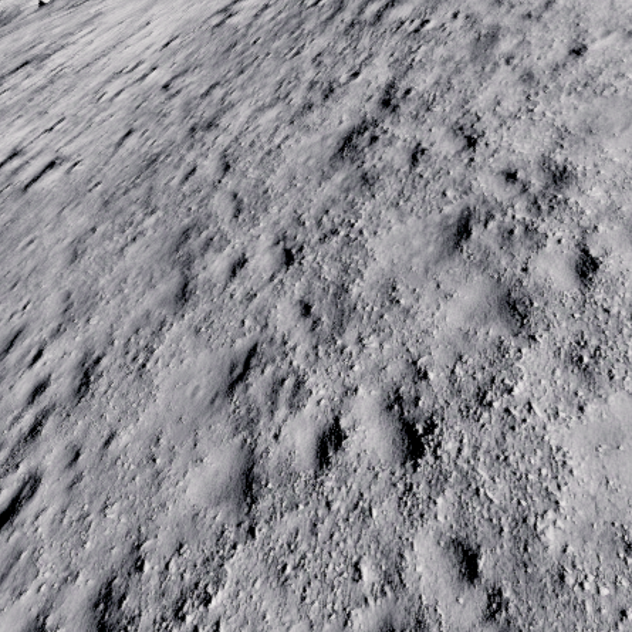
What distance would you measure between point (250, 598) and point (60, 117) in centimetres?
1878

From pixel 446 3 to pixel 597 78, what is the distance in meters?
6.20

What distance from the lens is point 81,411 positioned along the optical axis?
7.90 m

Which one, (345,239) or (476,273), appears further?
(345,239)

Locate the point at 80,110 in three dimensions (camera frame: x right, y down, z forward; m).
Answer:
(-8.80, -7.81, 17.40)

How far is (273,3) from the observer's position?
57.1ft

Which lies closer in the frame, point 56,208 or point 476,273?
point 476,273

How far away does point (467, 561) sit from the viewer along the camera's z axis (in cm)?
453

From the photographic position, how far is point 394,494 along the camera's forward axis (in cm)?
516

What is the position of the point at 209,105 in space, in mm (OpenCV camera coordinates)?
(-3157, -6357, 13586)

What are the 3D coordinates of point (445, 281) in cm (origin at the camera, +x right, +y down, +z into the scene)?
(194, -52, 662)

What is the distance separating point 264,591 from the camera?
5093mm

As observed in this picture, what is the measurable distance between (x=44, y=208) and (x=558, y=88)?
13332mm

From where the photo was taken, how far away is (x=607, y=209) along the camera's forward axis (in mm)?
6274

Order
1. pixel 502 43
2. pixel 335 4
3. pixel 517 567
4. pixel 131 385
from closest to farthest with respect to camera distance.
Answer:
pixel 517 567
pixel 131 385
pixel 502 43
pixel 335 4

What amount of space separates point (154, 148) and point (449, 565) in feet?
41.7

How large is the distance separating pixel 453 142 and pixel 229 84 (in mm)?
8640

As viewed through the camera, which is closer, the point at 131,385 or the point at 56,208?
the point at 131,385

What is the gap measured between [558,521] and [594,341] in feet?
7.04

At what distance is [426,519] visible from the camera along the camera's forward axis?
4.89 m

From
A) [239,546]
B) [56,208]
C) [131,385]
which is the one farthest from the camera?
[56,208]

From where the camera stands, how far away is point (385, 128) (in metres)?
9.59

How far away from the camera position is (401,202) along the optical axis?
26.3 feet
